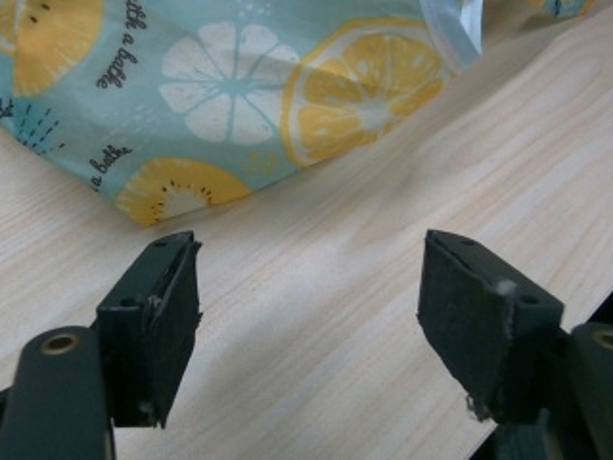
Estimate the real-world distance between point x=324, y=422 and point x=192, y=422. I need it in centimeters. Round it. Reply in plain English.
The distance from point x=324, y=422 to point x=192, y=422 is 4 cm.
Is point x=464, y=183 nearer the camera than point x=328, y=112 is? Yes or no?
No
Checking: how far is point x=192, y=422 from my camera right now? I need it in centimeters. Round it. Reply in plain English.
From the lens, point x=192, y=422 is about 12 cm away.
does point x=244, y=388 exceed 30 cm in distance from the camera
Yes or no?
No
Could you tell me how far apart point x=328, y=112 and point x=309, y=43 really are? I need it in centimeters. Round it. Reply in plain English.
Point x=309, y=43 lies at a distance from point x=328, y=112 of about 2 cm.
